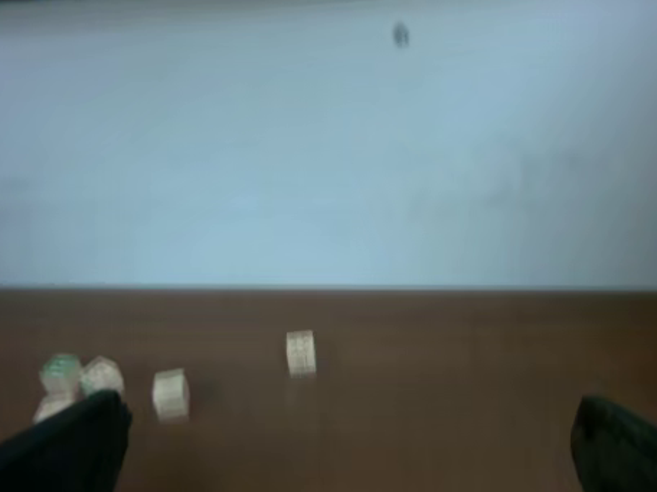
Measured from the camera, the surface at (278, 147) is 0.58 m away.
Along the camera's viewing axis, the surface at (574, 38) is 0.48 m out.
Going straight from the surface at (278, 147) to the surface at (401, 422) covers 0.35 m.
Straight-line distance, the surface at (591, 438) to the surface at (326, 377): 0.47 m.
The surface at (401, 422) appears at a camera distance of 0.47 m.
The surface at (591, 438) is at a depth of 0.09 m.
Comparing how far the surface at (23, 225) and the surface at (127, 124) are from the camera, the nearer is the surface at (127, 124).
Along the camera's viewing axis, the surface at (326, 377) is 0.53 m out.
